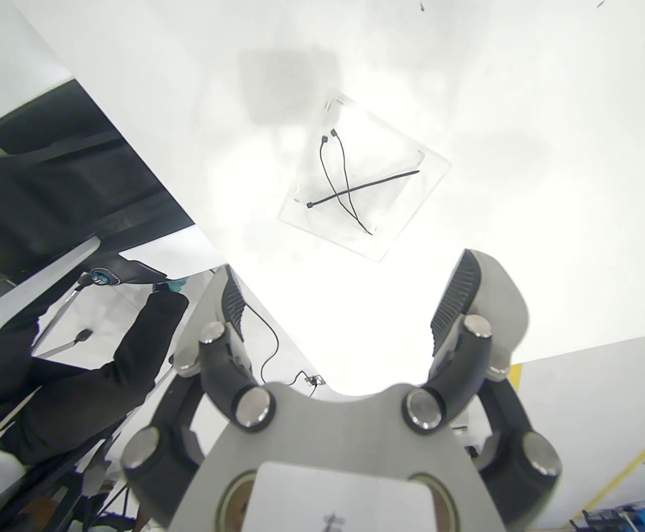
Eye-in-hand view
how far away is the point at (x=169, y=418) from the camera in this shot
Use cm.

Approximately 6.7 centimeters.

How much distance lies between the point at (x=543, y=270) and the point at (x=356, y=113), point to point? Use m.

Approximately 0.261 meters.

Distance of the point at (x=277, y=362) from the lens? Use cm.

Approximately 147.2 centimeters.

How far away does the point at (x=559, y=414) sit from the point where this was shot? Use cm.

Approximately 184.3 centimeters.

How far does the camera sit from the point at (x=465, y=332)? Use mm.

Approximately 72 millimeters.

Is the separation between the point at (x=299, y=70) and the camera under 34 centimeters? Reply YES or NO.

YES.

